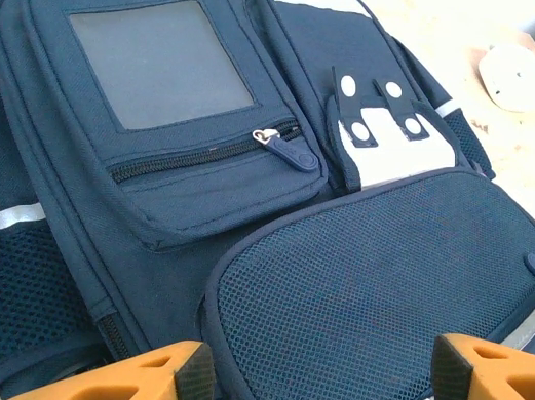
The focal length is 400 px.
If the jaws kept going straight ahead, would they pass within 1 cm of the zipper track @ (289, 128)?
No.

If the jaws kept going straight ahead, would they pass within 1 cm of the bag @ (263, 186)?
No.

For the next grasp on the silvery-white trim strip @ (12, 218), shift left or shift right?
Easy: left.

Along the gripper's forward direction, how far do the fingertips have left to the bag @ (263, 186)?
12.5 cm forward.

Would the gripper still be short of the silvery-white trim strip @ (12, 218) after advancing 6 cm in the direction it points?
Yes.

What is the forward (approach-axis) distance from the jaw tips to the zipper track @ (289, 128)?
The zipper track @ (289, 128) is 16.3 cm ahead.

